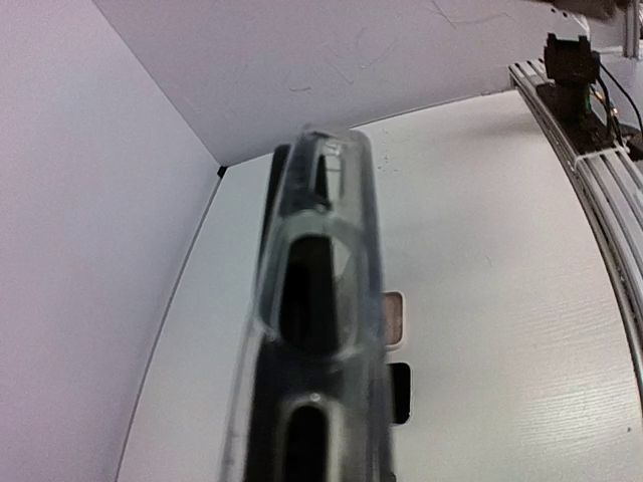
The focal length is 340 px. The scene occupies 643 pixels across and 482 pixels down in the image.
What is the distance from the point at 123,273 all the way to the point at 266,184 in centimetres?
35.5

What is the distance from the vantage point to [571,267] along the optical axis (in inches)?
12.50

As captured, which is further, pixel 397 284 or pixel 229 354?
pixel 229 354

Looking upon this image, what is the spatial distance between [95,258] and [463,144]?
660mm

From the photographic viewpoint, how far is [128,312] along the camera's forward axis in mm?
549

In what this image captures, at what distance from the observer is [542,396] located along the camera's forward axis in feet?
0.85

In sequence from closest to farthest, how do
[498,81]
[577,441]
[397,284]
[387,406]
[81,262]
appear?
1. [577,441]
2. [387,406]
3. [397,284]
4. [81,262]
5. [498,81]

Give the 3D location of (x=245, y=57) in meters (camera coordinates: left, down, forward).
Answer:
(0.138, -0.372, 0.641)

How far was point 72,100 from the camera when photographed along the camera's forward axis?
50.8 centimetres

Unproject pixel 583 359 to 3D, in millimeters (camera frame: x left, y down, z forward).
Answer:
(-275, 126, 255)

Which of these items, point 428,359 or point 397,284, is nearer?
point 428,359

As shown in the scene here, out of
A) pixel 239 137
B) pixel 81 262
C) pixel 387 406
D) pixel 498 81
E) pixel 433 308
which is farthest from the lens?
pixel 239 137

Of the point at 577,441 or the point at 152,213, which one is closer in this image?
the point at 577,441

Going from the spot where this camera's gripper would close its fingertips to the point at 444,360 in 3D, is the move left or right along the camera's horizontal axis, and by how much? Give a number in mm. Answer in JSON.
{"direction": "right", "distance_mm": 145}

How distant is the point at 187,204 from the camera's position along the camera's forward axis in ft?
2.46

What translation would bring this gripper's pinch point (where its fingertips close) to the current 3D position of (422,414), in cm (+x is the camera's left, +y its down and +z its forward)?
(-11.6, 13.5, 22.0)

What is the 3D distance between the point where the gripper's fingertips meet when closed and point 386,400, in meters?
0.29

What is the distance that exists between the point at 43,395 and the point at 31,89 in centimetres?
51.1

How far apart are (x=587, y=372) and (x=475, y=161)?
35.0 cm

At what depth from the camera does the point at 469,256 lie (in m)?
0.40

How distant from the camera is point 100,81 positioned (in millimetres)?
571

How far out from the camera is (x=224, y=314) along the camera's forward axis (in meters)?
0.55

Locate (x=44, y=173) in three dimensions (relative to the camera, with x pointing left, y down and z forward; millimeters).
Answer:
(448, -105, 447)

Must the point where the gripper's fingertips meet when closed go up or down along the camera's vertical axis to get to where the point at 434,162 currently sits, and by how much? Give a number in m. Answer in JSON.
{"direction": "up", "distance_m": 0.173}

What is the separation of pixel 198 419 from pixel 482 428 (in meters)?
0.39

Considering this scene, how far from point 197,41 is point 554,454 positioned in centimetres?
86.8

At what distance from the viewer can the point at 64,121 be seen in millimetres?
489
